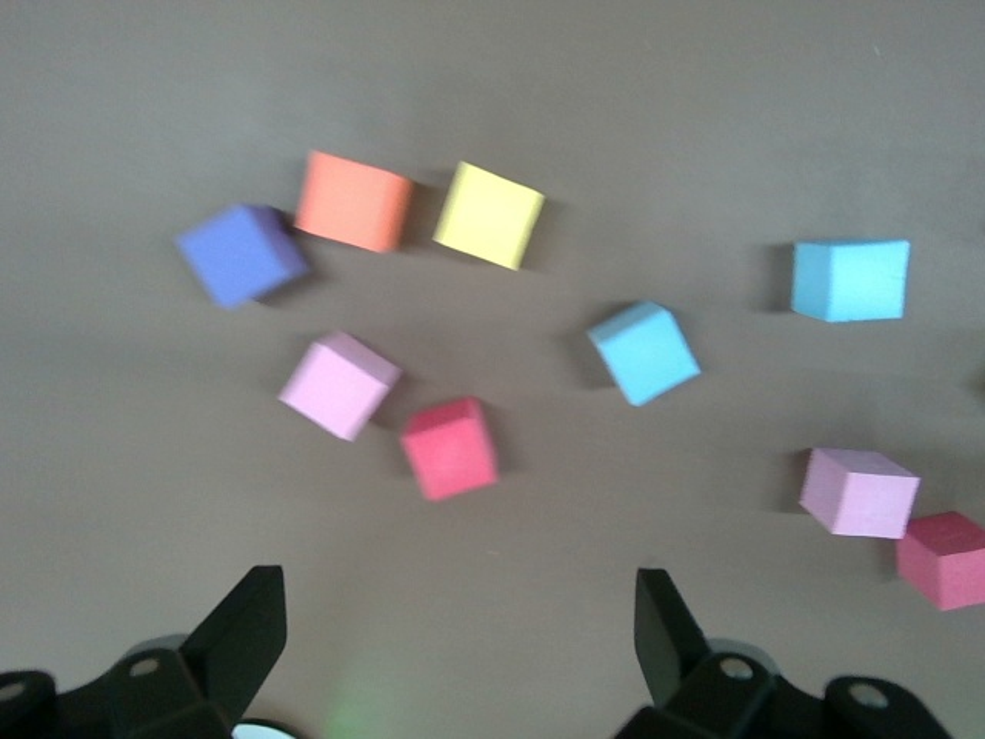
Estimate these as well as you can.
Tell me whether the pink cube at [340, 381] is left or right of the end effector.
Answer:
I'd say left.
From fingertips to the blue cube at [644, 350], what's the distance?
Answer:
The fingertips are 351 mm from the blue cube at [644, 350].
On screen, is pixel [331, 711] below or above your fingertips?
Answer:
Pixel [331, 711] appears below the fingertips in the image.
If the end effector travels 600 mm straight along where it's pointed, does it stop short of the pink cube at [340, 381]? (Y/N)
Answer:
N
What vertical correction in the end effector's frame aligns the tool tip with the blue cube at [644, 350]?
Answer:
The gripper's vertical error to the blue cube at [644, 350], expressed in its own frame, is 55 mm up.
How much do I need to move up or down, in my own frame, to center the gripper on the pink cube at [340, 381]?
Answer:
Target offset 30 mm up.
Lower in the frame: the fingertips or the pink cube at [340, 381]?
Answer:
The fingertips are lower in the frame.
